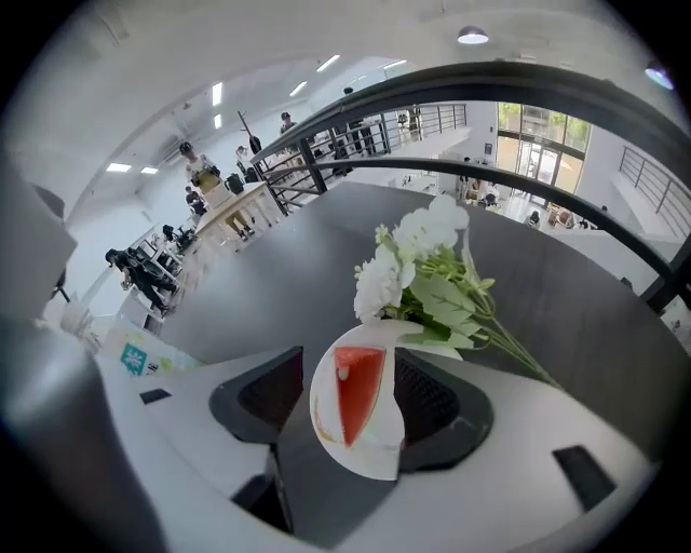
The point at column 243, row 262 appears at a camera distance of 398 millimeters.
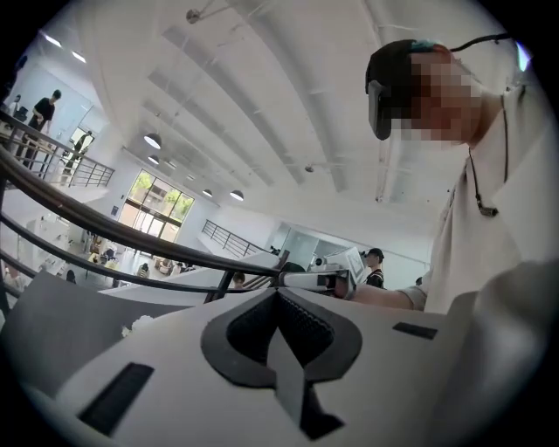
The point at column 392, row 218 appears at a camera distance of 2940 millimeters.
